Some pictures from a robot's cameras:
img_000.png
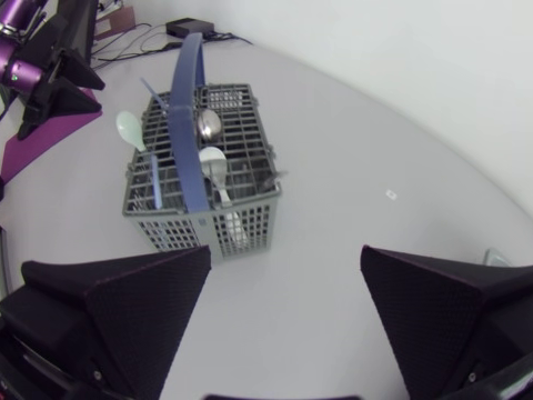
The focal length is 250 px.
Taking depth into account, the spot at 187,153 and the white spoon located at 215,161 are 8.0 cm apart.
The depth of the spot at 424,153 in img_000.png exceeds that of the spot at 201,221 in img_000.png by 24.4 cm.
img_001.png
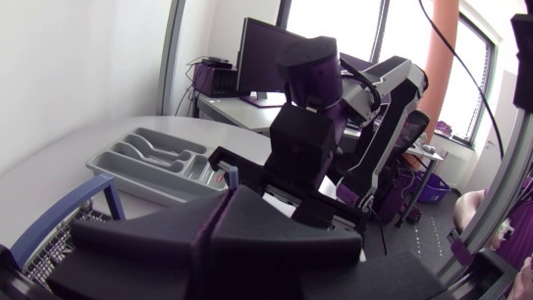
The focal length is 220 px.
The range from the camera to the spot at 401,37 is 201.5 cm.
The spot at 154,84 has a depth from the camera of 120.6 cm.
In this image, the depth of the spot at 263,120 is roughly 122.2 cm.
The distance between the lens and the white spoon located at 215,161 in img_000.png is 24.2 cm.
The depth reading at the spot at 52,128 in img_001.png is 49.8 cm.
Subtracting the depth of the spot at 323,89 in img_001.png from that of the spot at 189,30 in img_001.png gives 127.3 cm.
